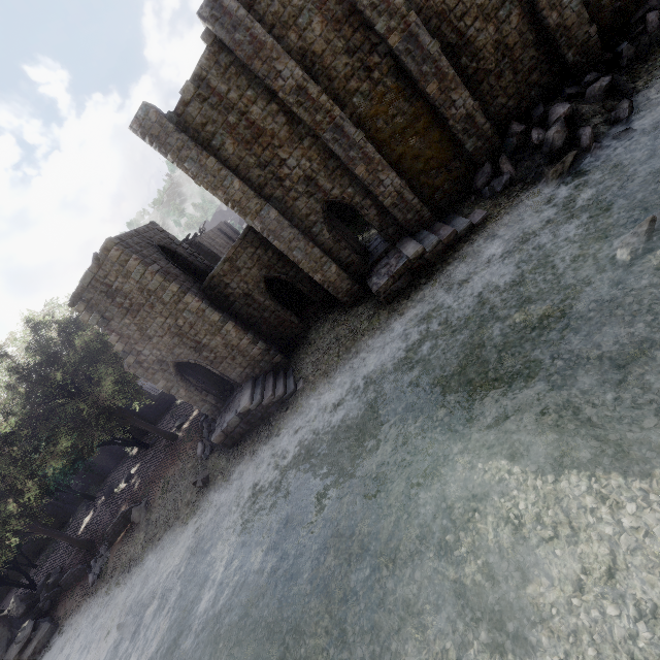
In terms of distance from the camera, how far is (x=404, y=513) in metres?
9.66

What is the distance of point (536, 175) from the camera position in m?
13.8

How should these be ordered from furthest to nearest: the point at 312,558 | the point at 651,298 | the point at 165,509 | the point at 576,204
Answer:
the point at 165,509 → the point at 576,204 → the point at 312,558 → the point at 651,298

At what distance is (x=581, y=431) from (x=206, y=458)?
18.7m

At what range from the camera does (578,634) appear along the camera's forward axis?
580cm

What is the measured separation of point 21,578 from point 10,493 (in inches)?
1047

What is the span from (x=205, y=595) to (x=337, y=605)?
25.4 feet

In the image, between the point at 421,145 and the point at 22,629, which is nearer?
the point at 421,145

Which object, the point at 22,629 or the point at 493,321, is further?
the point at 22,629

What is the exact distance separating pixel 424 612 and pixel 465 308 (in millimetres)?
9517

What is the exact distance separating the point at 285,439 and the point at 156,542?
1060 centimetres

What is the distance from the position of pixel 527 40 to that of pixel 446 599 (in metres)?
20.2

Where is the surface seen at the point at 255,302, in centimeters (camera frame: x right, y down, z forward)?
(-425, -155, 1875)

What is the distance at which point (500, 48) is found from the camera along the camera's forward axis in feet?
45.5

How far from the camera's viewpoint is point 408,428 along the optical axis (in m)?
11.4

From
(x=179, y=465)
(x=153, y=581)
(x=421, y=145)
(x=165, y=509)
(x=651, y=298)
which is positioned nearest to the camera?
(x=651, y=298)

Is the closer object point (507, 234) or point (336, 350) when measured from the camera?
point (507, 234)

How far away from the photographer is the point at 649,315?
813cm

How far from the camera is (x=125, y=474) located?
98.7 ft

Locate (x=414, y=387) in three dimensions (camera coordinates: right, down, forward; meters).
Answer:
(3.16, 2.15, 12.40)

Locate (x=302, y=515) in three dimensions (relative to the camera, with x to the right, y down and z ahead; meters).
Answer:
(-1.05, 7.09, 12.64)

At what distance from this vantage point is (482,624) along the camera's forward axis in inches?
269

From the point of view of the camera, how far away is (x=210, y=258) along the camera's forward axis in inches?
1176
